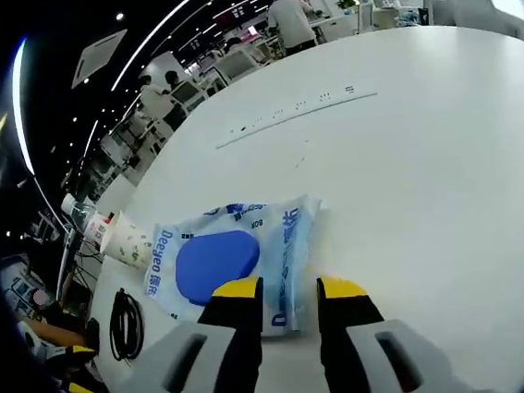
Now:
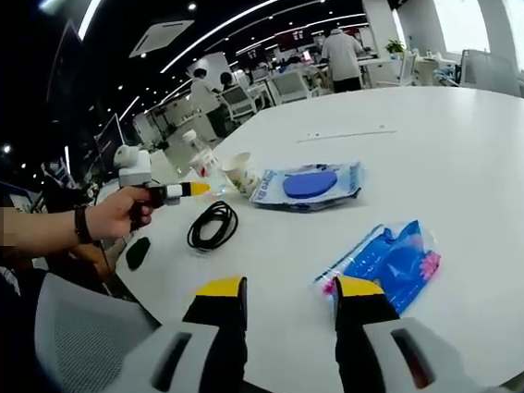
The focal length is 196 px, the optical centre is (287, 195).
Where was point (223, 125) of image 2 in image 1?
hidden
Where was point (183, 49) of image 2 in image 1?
[126, 61]
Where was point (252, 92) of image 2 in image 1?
[203, 84]
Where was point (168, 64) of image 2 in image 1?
[116, 80]
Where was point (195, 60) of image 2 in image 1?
[143, 67]
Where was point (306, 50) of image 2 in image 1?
[251, 25]
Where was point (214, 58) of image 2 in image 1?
[162, 60]
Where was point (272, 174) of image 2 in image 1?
[165, 236]
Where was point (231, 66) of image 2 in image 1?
[183, 62]
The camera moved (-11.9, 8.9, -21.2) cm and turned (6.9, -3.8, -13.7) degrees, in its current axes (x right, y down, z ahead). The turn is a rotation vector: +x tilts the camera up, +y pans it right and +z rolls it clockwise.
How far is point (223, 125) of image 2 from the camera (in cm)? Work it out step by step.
Same point in image 1: hidden, so can't triangulate
Depth by eye ≈ 340.8 cm
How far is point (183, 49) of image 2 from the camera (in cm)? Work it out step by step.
Same point in image 1: (126, 61)
Lens distortion: too large to triangulate
Depth by eye ≈ 334.2 cm
